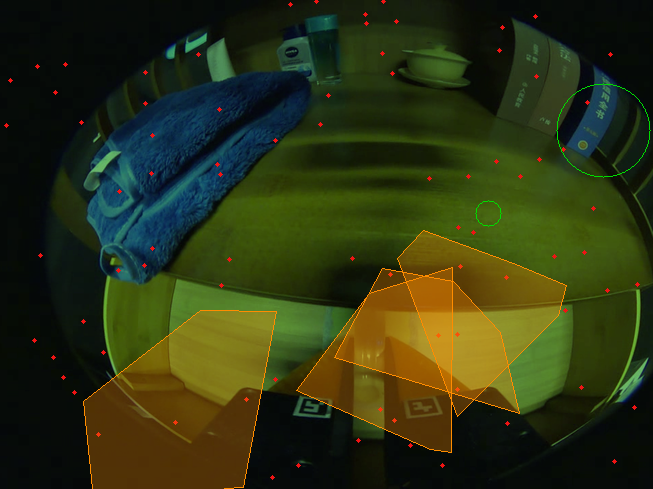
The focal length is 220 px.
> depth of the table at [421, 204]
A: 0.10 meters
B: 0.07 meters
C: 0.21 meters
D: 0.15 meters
A
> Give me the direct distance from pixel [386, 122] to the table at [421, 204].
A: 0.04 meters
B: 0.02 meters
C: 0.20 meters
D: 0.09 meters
D
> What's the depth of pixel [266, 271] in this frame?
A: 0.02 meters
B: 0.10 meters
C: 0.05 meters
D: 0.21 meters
B
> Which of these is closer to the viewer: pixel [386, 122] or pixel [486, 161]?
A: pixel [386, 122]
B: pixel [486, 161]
B
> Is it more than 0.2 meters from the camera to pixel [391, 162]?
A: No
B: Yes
A
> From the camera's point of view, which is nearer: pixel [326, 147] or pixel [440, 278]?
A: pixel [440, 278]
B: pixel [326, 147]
A
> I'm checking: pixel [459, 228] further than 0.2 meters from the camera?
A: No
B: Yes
A
